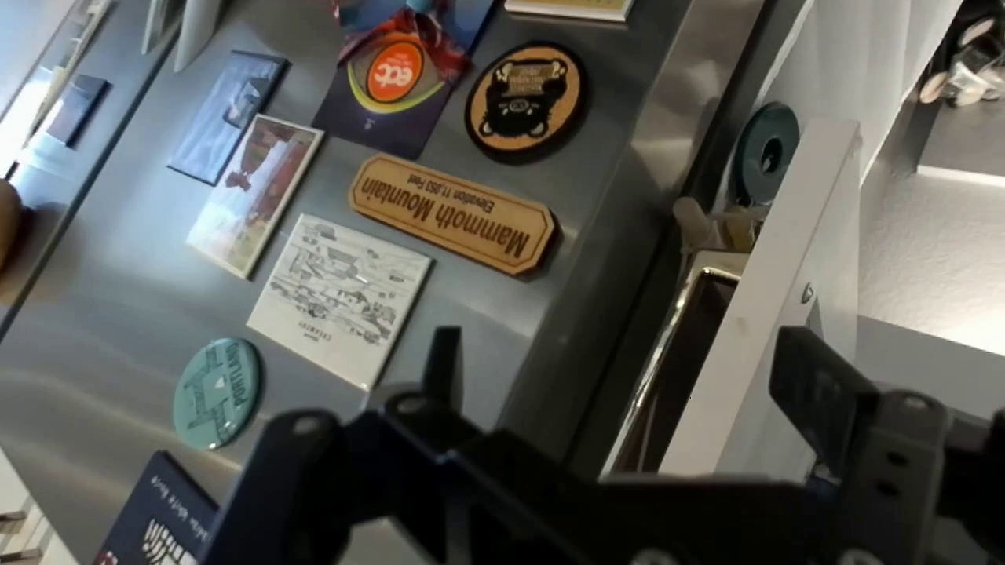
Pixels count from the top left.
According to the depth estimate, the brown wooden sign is 251 mm from the camera.
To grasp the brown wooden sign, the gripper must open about 31 mm.
